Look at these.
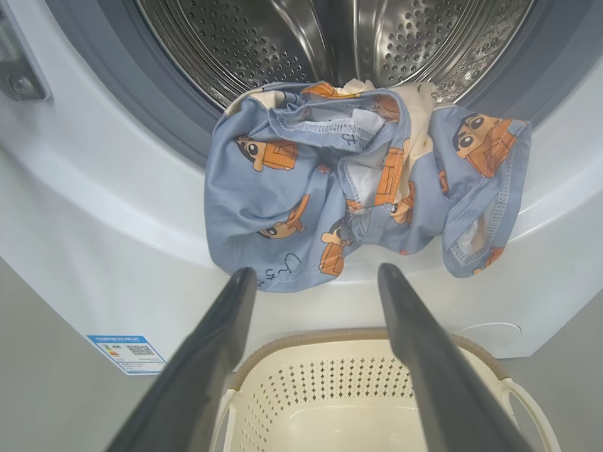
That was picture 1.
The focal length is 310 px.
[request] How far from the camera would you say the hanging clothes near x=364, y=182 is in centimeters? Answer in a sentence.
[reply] The hanging clothes near x=364, y=182 lies at roughly 21.1 cm from the camera.
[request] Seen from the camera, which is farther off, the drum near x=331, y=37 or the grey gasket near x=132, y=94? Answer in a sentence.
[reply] In terms of distance to the camera, between the drum near x=331, y=37 and the grey gasket near x=132, y=94 the larger belongs to the drum.
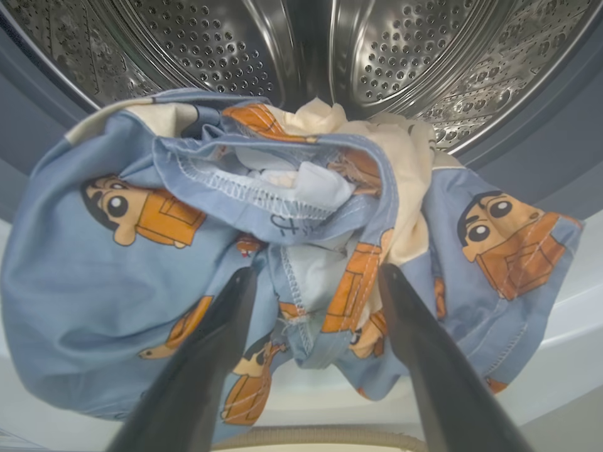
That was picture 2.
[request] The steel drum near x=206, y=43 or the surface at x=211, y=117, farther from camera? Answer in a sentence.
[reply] Out of the steel drum near x=206, y=43 and the surface at x=211, y=117, the one further from the camera is the steel drum near x=206, y=43.
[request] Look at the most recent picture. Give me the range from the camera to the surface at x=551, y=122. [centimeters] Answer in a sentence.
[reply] The camera sees the surface at x=551, y=122 at a depth of 13.7 cm.
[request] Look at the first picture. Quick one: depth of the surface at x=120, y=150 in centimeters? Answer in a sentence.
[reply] The surface at x=120, y=150 appears at a camera distance of 21.4 cm.
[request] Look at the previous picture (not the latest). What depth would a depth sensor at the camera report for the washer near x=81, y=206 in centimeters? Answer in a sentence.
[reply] The camera is separated from the washer near x=81, y=206 by 22.5 cm.
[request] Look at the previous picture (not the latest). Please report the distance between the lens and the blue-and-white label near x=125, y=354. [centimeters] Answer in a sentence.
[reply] The blue-and-white label near x=125, y=354 has a depth from the camera of 38.4 cm.
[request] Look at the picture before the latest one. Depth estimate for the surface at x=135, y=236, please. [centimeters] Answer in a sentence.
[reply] The surface at x=135, y=236 sits 24.6 cm from the camera.
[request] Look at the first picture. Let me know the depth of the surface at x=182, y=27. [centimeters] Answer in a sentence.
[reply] The surface at x=182, y=27 has a depth from the camera of 46.2 cm.
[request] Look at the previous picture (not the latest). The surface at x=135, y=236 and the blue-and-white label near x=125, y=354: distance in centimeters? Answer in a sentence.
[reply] The distance from the surface at x=135, y=236 to the blue-and-white label near x=125, y=354 is 21.7 cm.
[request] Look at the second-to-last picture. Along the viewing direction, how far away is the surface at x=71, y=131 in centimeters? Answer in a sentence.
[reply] The surface at x=71, y=131 appears at a camera distance of 20.3 cm.
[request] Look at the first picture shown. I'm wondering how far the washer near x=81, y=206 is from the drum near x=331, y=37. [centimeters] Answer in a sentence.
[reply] In the real scene, the drum near x=331, y=37 and the washer near x=81, y=206 are separated by 41.0 cm, point to point.
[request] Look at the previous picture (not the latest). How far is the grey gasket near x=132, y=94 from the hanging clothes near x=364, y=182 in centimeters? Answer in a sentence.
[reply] In the real scene, the grey gasket near x=132, y=94 and the hanging clothes near x=364, y=182 are separated by 15.5 cm, point to point.
